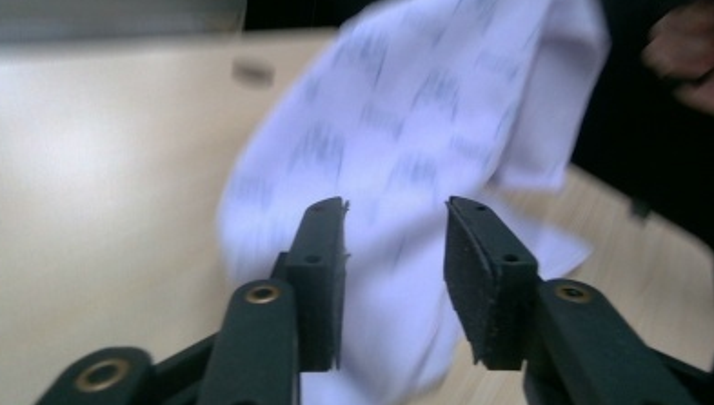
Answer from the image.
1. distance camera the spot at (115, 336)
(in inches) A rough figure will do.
Maybe 8 inches.
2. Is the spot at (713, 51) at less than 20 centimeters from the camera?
no
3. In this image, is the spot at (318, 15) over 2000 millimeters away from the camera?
no
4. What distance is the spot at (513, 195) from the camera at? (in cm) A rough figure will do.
41 centimeters.
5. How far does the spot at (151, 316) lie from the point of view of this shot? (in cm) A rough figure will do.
20 centimeters or so.
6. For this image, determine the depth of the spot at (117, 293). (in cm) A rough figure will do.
Roughly 21 centimeters from the viewpoint.
